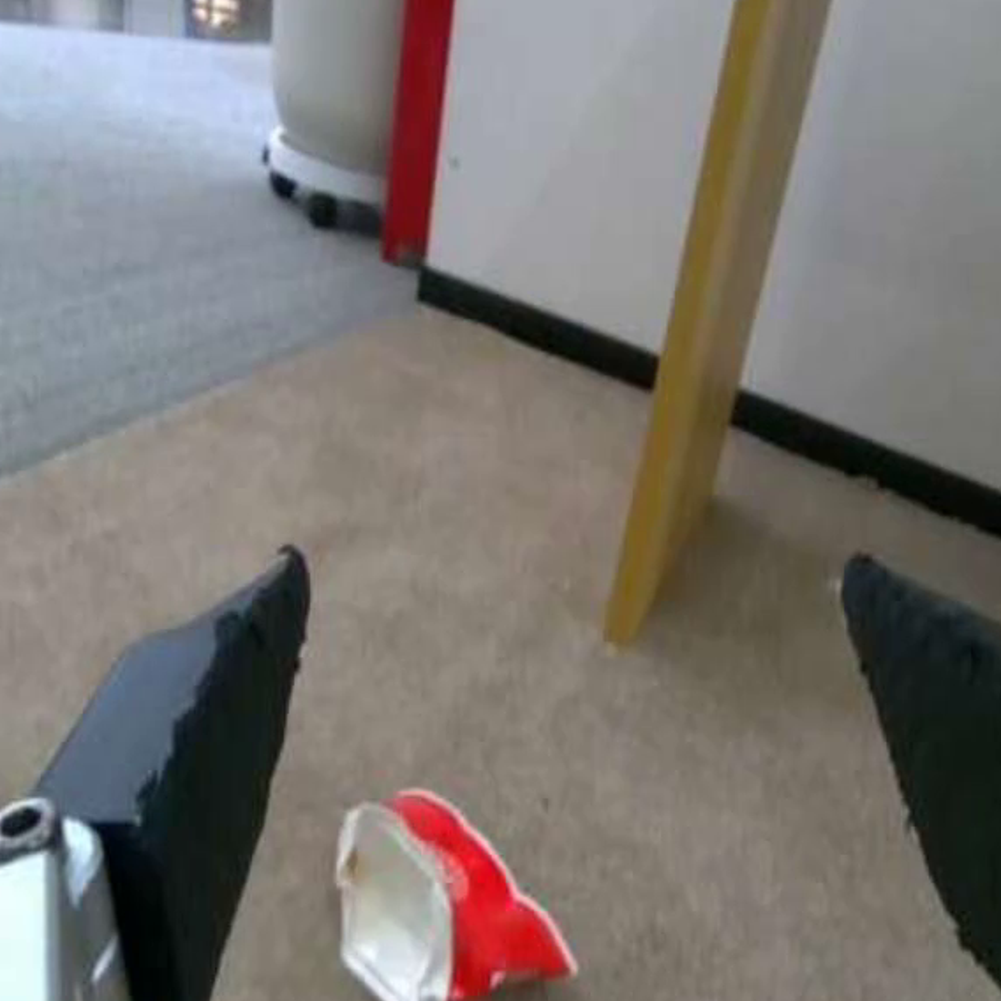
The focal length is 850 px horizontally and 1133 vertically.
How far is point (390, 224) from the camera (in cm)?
164.0
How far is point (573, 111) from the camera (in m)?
1.290
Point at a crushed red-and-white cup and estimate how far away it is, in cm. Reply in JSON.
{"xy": [444, 929], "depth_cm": 45.4}
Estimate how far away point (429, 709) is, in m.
0.673
